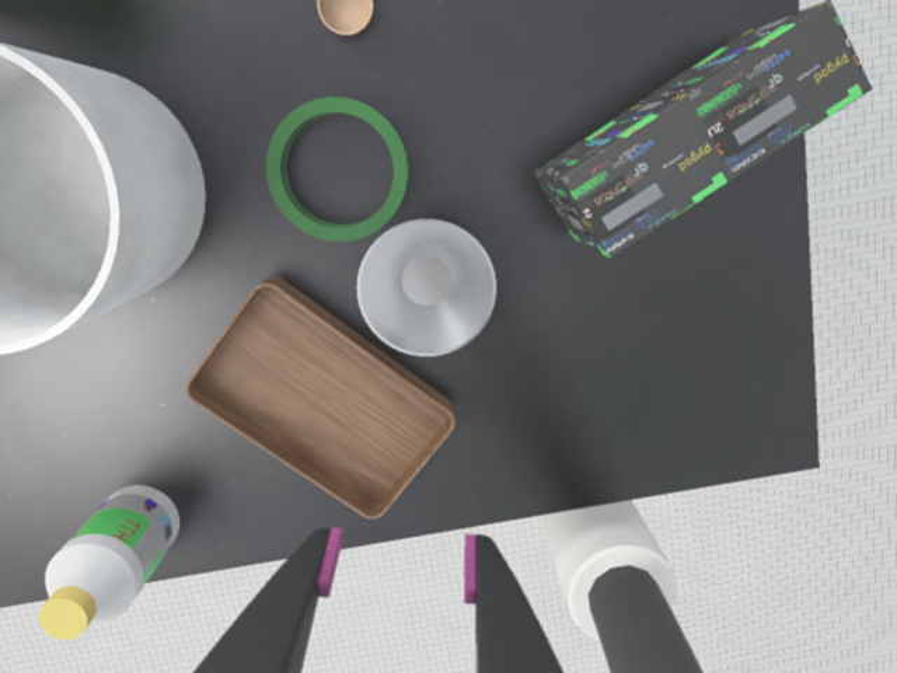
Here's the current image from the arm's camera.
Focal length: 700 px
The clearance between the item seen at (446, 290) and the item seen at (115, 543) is 9 inches.
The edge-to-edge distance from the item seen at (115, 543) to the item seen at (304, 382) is 4 inches.
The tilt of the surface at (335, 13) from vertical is 90 degrees.
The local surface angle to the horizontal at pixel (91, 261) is 0 degrees.
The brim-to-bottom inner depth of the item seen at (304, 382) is 1 inch.
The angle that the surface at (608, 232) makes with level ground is 0 degrees.
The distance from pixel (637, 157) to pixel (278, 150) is 9 inches.
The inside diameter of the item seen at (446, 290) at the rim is 4 inches.
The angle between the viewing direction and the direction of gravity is 14 degrees.
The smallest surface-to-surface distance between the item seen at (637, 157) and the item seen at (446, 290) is 2 inches.
